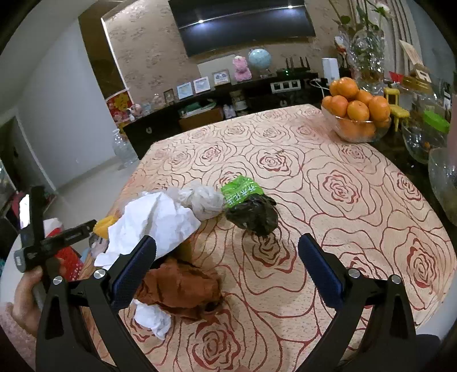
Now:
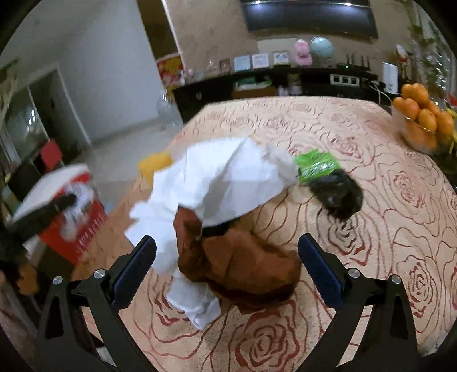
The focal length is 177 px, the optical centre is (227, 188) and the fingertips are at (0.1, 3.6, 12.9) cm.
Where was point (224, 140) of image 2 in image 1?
[147, 195]
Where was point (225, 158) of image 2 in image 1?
[147, 212]
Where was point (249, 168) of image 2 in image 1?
[167, 216]
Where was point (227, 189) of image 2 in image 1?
[155, 235]
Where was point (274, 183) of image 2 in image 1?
[190, 222]
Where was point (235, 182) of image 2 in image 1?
[159, 228]
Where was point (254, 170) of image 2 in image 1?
[171, 216]
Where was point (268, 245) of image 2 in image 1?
[194, 270]
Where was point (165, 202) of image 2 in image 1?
[116, 250]
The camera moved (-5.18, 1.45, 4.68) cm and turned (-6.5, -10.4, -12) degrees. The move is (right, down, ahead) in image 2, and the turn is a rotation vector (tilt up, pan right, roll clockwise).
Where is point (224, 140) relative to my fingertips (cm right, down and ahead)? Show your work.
Same point in image 1: (147, 195)
Lens distortion: too large to triangulate
Depth ≈ 15.4 cm
Right of the camera = (x - centre x) · depth / focal length = (224 - 227) · 15.4 / 177 = -0.3 cm
Down from the camera = (y - centre y) · depth / focal length = (140 - 188) · 15.4 / 177 = -4.2 cm
From the fingertips = (right, down, depth) - fingertips = (-0.3, -4.2, 15.4) - (0.1, 3.6, 12.9) = (-0.4, -7.8, 2.5) cm
Would closing now pinch that exact spot? no
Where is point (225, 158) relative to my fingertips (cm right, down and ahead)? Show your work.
Same point in image 1: (147, 212)
Lens distortion: too large to triangulate
Depth ≈ 14.0 cm
Right of the camera = (x - centre x) · depth / focal length = (225 - 227) · 14.0 / 177 = -0.2 cm
Down from the camera = (y - centre y) · depth / focal length = (158 - 188) · 14.0 / 177 = -2.4 cm
From the fingertips = (right, down, depth) - fingertips = (-0.2, -2.4, 14.0) - (0.1, 3.6, 12.9) = (-0.3, -6.0, 1.1) cm
Would closing now pinch that exact spot? no
